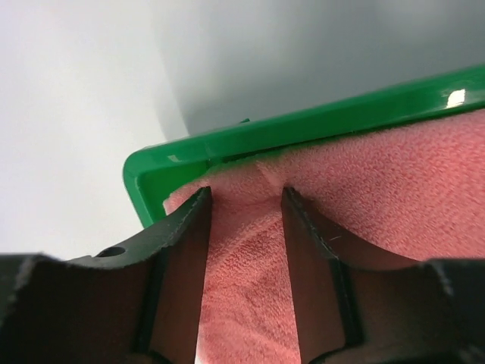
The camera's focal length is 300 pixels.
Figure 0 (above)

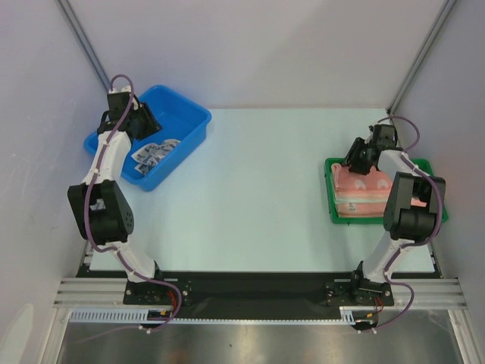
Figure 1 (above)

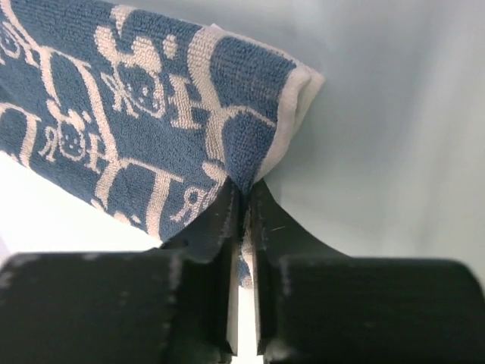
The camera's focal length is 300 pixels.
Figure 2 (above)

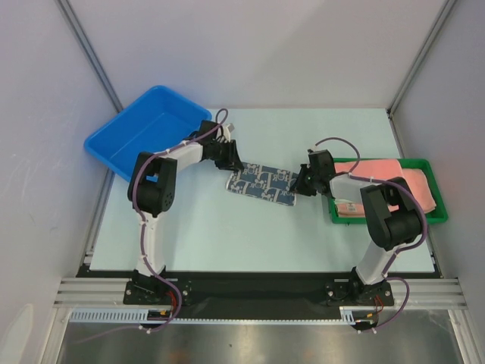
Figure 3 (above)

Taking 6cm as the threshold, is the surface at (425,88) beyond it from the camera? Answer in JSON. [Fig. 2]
{"result": true}

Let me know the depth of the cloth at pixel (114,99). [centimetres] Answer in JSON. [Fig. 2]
{"result_cm": 18.6}

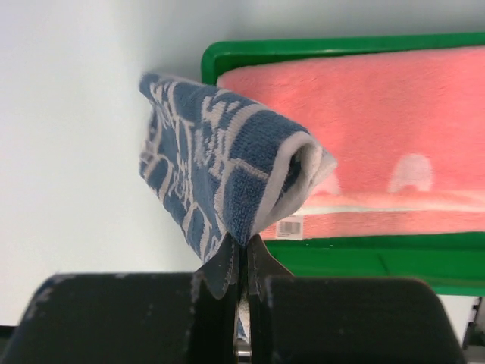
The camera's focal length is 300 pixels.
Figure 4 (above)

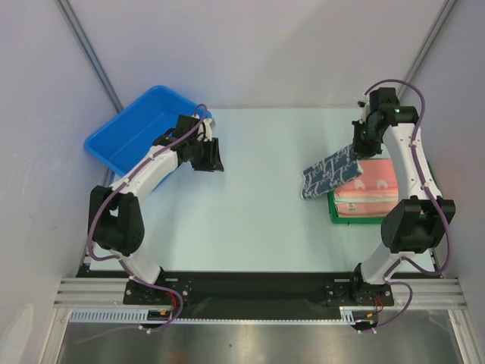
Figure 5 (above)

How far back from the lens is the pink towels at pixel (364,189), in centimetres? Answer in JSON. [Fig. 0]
{"result_cm": 11.9}

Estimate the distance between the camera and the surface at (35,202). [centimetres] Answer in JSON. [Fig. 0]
{"result_cm": 33.9}

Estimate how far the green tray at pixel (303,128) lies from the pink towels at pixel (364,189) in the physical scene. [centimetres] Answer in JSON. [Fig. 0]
{"result_cm": 3.7}

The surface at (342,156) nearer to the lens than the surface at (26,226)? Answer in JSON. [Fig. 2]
{"result": true}

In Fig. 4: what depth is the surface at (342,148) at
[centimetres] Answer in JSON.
{"result_cm": 27.1}

